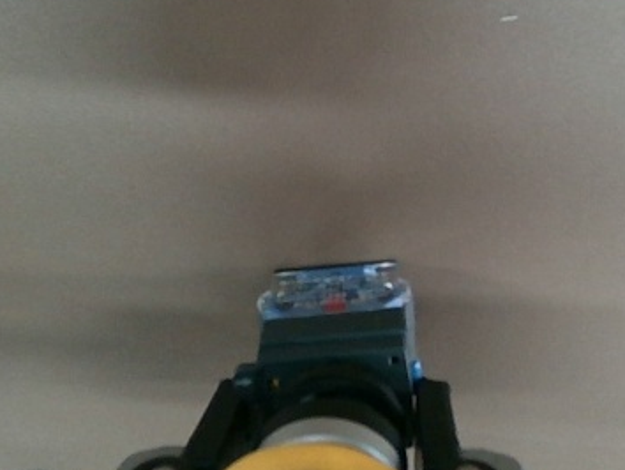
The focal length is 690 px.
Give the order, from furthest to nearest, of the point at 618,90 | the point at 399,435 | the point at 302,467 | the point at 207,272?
the point at 207,272 → the point at 618,90 → the point at 399,435 → the point at 302,467

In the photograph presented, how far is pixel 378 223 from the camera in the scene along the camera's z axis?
174mm

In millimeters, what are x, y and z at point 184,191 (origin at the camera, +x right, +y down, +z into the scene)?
(-31, -11, 173)

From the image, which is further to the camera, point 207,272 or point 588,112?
point 207,272

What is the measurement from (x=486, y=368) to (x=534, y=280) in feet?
0.096

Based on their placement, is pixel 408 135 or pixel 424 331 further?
pixel 424 331

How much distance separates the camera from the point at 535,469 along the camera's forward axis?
0.665 feet

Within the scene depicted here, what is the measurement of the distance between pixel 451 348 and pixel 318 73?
8.3 cm

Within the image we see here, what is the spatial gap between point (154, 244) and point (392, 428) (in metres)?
0.081

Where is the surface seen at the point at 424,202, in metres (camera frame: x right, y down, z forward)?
(0.028, -0.008, 0.171)

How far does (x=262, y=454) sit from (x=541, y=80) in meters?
0.105

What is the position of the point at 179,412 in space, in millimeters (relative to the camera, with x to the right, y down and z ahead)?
(-37, 49, 199)

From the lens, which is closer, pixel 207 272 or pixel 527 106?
pixel 527 106

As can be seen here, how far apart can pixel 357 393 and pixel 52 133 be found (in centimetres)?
9.6

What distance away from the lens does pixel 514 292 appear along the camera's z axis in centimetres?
18.0

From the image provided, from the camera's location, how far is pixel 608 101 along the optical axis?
0.158 m

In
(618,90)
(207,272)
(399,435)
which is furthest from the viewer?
(207,272)

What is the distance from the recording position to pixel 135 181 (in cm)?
17.3

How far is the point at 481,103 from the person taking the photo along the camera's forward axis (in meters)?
0.160

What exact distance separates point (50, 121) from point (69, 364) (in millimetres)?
68

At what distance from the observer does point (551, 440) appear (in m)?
0.198

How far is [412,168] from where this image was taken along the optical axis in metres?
0.168

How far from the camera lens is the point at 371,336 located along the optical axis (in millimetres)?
149
